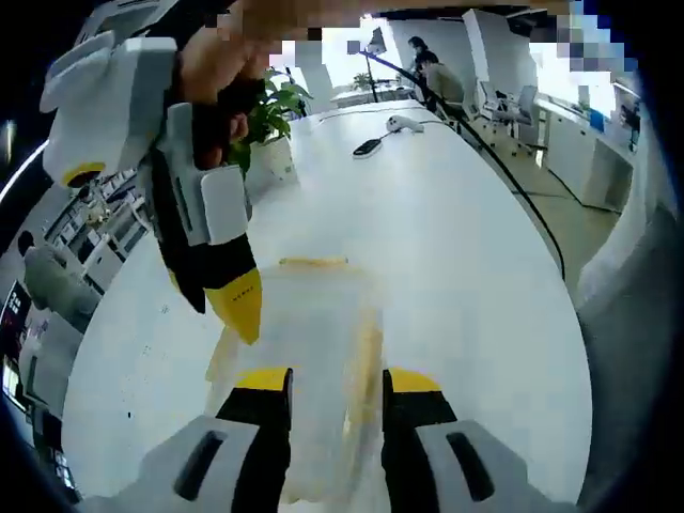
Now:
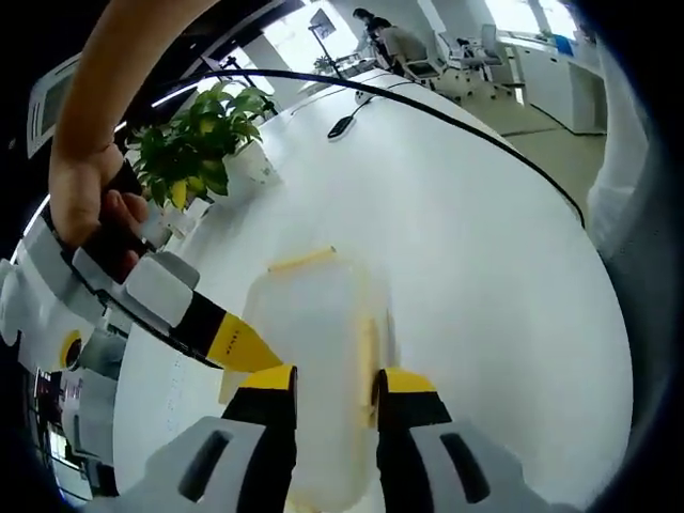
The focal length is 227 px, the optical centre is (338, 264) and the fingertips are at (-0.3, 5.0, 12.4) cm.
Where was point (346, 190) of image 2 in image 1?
[363, 209]
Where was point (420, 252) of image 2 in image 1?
[421, 281]
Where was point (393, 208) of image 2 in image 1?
[404, 237]
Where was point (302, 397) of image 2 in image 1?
[297, 397]
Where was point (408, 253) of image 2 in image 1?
[410, 279]
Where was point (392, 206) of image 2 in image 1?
[404, 235]
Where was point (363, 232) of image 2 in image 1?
[373, 251]
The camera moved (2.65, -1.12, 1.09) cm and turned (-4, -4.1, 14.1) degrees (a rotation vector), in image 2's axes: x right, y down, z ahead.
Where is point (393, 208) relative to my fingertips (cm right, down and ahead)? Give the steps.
Match in image 1: (404, 237)
Lens distortion: small
Without the rotation = (404, 237) rotated by (4, 4.1, -14.1) degrees = (412, 202)
Shift in x = 412 - 393 = 19 px
Pixels from centre = 412 - 338 = 74 px
Depth = (focal length * move right - pixels from centre * move ahead) / shift = (227 * 2.65 - 74 * 1.09) / 19 = (601.55 - 80.66) / 19 = 520.89 / 19 = 27.4 cm
Right of the camera ≈ 7.0 cm
Down from the camera ≈ -7.0 cm
Offset = (right, down, depth) - fingertips = (7.0, -7.0, 27.4) - (-0.3, 5.0, 12.4) = (7.3, -12.0, 15.0) cm
Between the fingers? no
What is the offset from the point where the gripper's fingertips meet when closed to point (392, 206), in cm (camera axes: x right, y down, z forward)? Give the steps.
Match in image 1: (404, 235)
Lens distortion: small
Without the rotation = (404, 235) rotated by (4, 4.1, -14.1) degrees = (411, 200)
Shift in x = 411 - 392 = 19 px
Pixels from centre = 411 - 338 = 73 px
Depth = (focal length * move right - pixels from centre * move ahead) / shift = (227 * 2.65 - 73 * 1.09) / 19 = (601.55 - 79.57) / 19 = 521.98 / 19 = 27.5 cm
Right of the camera ≈ 6.9 cm
Down from the camera ≈ -7.3 cm
Offset = (right, down, depth) - fingertips = (6.9, -7.3, 27.5) - (-0.3, 5.0, 12.4) = (7.2, -12.3, 15.1) cm
Between the fingers? no
